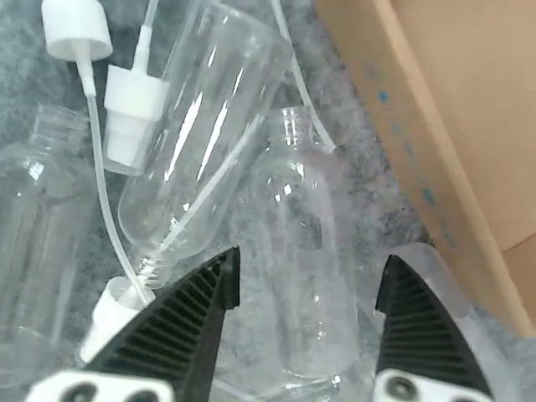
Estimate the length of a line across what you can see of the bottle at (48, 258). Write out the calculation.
Real span ≈ 12.3 cm
Edge pixels: (48, 106), (48, 369)
Span in pixels = 369 - 106 = 263 px
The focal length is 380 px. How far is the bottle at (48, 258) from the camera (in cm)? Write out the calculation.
Distance from the camera = focal length × real span / span in pixels = 380 × 12.3 / 263 = 17.8 cm
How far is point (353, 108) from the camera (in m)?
0.178
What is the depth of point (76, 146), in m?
0.157
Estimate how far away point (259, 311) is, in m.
0.187
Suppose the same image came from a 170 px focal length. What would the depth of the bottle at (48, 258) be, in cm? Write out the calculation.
Distance from the camera = focal length × real span / span in pixels = 170 × 12.3 / 263 = 8.0 cm
